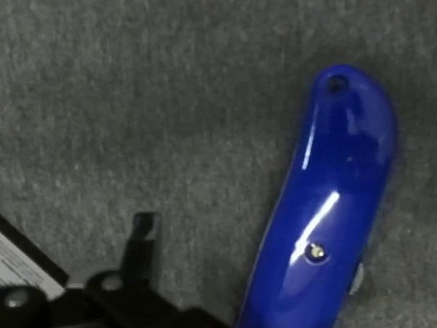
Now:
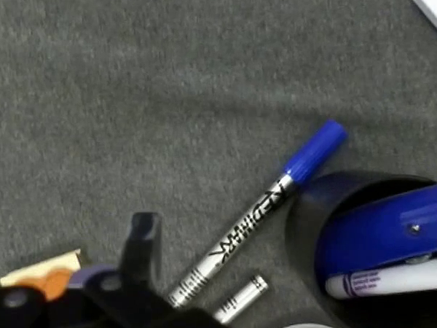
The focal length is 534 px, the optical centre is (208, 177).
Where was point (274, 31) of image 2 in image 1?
out of view
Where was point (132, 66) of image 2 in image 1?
out of view
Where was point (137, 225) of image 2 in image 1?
on the gripper
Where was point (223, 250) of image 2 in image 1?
out of view
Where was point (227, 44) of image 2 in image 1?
out of view
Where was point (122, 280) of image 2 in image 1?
on the gripper
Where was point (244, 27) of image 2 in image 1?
out of view
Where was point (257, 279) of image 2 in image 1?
out of view
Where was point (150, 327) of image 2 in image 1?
on the gripper
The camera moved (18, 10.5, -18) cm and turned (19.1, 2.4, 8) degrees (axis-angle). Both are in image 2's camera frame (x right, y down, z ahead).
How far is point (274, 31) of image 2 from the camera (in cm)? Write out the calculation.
In image 1: out of view, so can't triangulate
Estimated depth ≈ 34.6 cm
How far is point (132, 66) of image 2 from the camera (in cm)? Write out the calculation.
In image 1: out of view, so can't triangulate
Estimated depth ≈ 34.5 cm
